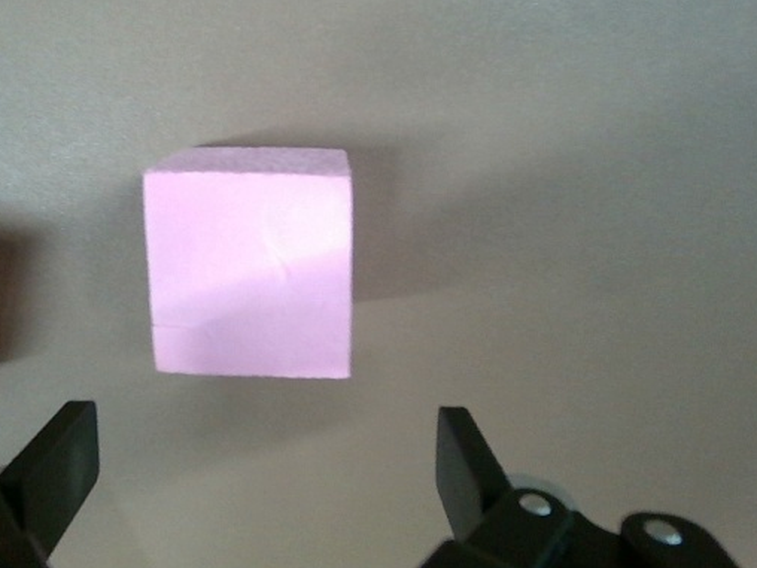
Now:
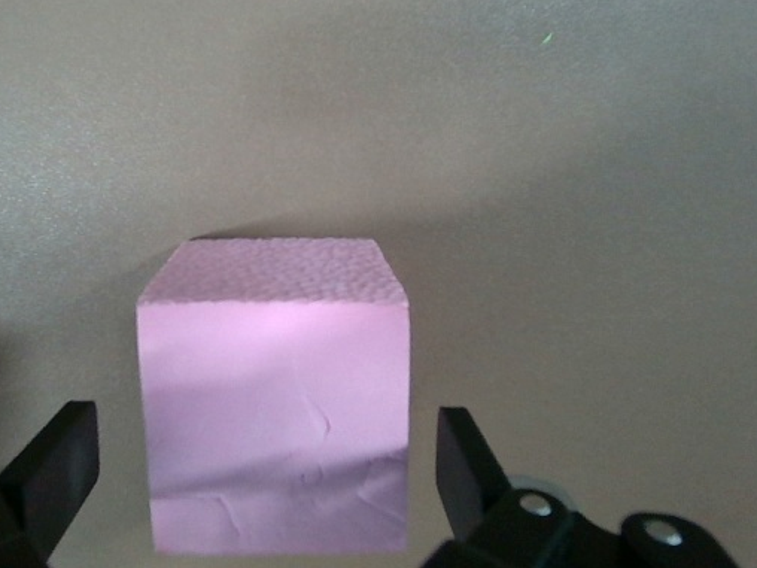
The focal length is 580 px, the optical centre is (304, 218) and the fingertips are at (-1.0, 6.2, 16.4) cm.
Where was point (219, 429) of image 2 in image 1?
[205, 272]
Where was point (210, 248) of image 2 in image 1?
[208, 151]
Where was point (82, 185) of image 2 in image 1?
[106, 101]
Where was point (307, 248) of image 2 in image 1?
[286, 152]
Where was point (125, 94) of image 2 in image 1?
[143, 25]
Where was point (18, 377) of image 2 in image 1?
[55, 259]
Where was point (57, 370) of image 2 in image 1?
[86, 253]
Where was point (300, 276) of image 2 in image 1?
[273, 163]
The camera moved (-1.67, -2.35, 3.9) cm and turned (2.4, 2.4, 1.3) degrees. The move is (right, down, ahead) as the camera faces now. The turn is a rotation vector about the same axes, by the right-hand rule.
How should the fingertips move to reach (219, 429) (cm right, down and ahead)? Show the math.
Match in image 1: (205, 272)
Lens distortion: small
Without the rotation = (205, 272) rotated by (-2.4, -2.4, -1.3) degrees = (181, 300)
Parallax in y = 300 − 429 = -129 px
Pixels from centre = 300 − 218 = 82 px
Depth = (focal length × move down − pixels from centre × move ahead) / parallax = (580 × (-2.35) − 82 × 3.9) / (-129) = (-1363 − 319.8) / (-129) = -1682.8 / (-129) = 13.0 cm
Right of the camera = (x − centre x) × depth / focal length = (219 − 304) × 13.0 / 580 = -1.9 cm
Down from the camera = (y − centre y) × depth / focal length = (429 − 218) × 13.0 / 580 = 4.7 cm
From the fingertips = (right, down, depth) − fingertips = (-1.9, 4.7, 13.0) − (-1.0, 6.2, 16.4) = (-0.9, -1.5, -3.4) cm
Between the fingers? maybe
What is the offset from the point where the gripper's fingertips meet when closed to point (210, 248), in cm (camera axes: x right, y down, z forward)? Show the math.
Match in image 1: (208, 151)
Lens distortion: small
Without the rotation = (208, 151) rotated by (-2.4, -2.4, -1.3) degrees = (182, 178)
Parallax in y = 178 − 248 = -70 px
Pixels from centre = 178 − 218 = -40 px
Depth = (focal length × move down − pixels from centre × move ahead) / parallax = (580 × (-2.35) − (-40) × 3.9) / (-70) = (-1363 − (-156)) / (-70) = -1207 / (-70) = 17.2 cm
Right of the camera = (x − centre x) × depth / focal length = (210 − 304) × 17.2 / 580 = -2.8 cm
Down from the camera = (y − centre y) × depth / focal length = (248 − 218) × 17.2 / 580 = 0.9 cm
From the fingertips = (right, down, depth) − fingertips = (-2.8, 0.9, 17.2) − (-1.0, 6.2, 16.4) = (-1.8, -5.3, 0.8) cm
Between the fingers? no
